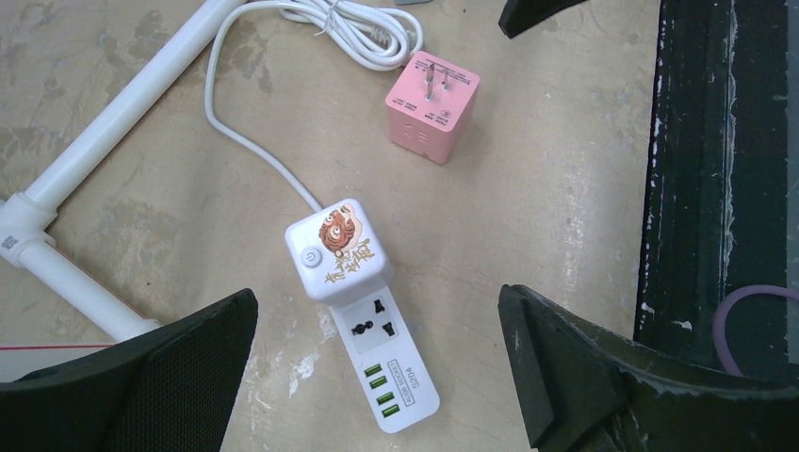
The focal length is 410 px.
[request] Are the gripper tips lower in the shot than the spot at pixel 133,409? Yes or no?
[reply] No
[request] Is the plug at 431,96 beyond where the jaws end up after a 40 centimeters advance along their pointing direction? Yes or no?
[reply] No
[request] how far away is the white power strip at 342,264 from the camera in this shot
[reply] 25.9 centimeters
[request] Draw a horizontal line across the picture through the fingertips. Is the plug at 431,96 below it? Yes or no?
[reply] No
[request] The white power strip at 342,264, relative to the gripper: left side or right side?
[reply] Left
